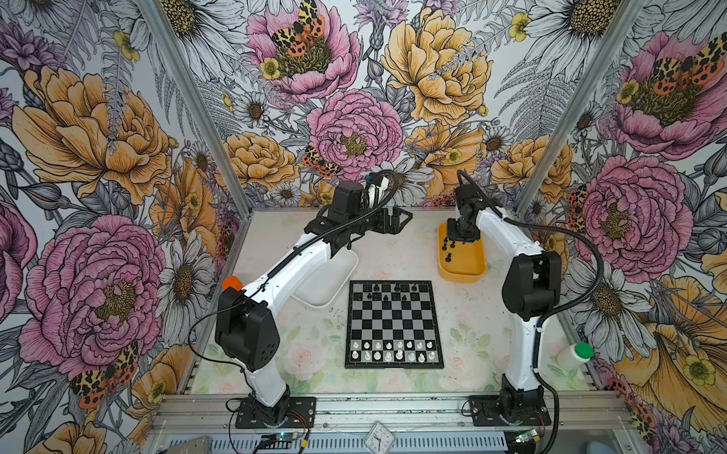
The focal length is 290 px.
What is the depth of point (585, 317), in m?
0.91
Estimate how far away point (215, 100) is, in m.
0.93
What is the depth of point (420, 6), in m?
0.76
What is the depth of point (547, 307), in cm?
58.5
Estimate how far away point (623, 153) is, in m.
0.77
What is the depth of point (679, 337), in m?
0.63
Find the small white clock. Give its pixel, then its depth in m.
(379, 440), 0.695 m
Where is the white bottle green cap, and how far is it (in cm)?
(574, 356), 76.6 cm
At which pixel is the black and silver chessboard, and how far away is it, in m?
(391, 324), 0.894 m
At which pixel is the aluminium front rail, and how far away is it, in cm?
(407, 414), 76.0 cm
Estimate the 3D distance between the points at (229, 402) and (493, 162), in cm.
116.7
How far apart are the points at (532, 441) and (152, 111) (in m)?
1.27
